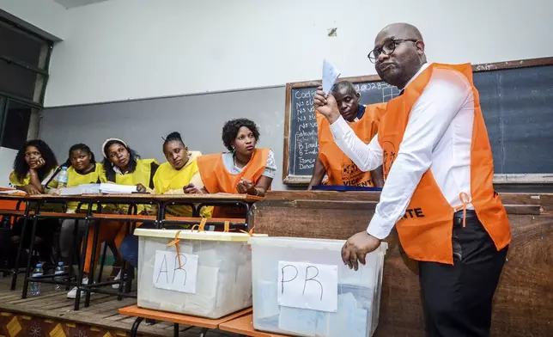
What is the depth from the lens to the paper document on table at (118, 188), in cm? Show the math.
Edge pixels: (99, 188), (136, 188)
Actual span across the line of sight ~ 24.4 cm
Span in pixels = 136 - 99 = 37 px
Focal length ~ 380 px
Distance = focal length * actual span / span in pixels = 380 * 24.4 / 37 = 250.6 cm
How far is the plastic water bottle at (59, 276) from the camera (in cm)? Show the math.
Edge pixels: (60, 261), (58, 291)
Actual span across the line of sight ~ 24.5 cm
Span in pixels = sqrt((60 - 58)**2 + (291 - 261)**2) = 30 px
Distance = focal length * actual span / span in pixels = 380 * 24.5 / 30 = 310.3 cm
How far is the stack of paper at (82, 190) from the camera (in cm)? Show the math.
Edge pixels: (58, 191), (99, 188)
Actual span across the line of sight ~ 28.5 cm
Span in pixels = sqrt((99 - 58)**2 + (191 - 188)**2) = 41 px
Distance = focal length * actual span / span in pixels = 380 * 28.5 / 41 = 264.1 cm
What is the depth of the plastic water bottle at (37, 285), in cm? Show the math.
Edge pixels: (39, 262), (34, 296)
Actual span across the line of sight ~ 26.5 cm
Span in pixels = sqrt((39 - 34)**2 + (296 - 262)**2) = 34 px
Distance = focal length * actual span / span in pixels = 380 * 26.5 / 34 = 296.2 cm
